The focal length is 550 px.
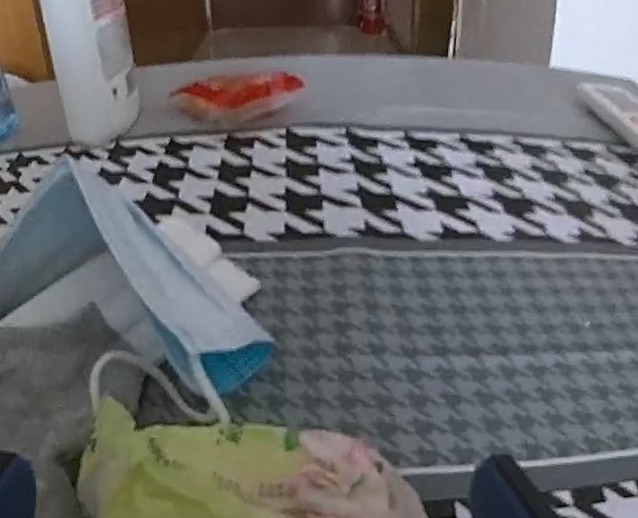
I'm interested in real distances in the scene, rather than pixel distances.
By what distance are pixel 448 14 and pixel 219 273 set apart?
270.8 centimetres

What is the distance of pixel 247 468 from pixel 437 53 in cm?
282.4

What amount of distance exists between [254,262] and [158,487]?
0.437ft

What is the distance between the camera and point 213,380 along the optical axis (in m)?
0.165

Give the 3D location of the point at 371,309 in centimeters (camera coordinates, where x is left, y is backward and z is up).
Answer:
(-2.0, -20.4, -1.9)

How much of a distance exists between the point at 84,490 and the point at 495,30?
1728mm

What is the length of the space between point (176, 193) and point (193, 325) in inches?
5.24

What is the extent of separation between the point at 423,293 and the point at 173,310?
100 millimetres

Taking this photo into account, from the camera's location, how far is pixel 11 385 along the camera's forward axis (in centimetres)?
13.8

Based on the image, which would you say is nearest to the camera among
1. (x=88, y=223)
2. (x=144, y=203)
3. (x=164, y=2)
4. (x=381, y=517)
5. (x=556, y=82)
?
(x=381, y=517)

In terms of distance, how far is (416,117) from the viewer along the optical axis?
35.2 cm

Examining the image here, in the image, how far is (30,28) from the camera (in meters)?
1.197

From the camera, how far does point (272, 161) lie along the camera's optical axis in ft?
0.987

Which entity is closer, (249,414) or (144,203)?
(249,414)

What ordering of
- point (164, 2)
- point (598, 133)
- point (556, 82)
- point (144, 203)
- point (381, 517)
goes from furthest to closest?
point (164, 2) → point (556, 82) → point (598, 133) → point (144, 203) → point (381, 517)

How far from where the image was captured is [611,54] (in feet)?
3.812

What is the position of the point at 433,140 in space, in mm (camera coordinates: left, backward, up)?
(-70, -326, 72)

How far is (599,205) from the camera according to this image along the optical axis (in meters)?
0.272

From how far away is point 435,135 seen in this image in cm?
33.1

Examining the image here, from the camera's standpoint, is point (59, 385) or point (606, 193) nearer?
point (59, 385)

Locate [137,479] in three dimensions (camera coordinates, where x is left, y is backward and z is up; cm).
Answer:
(3.7, -10.4, -4.6)

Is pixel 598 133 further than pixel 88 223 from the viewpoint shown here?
Yes

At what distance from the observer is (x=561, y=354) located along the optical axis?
0.610 ft
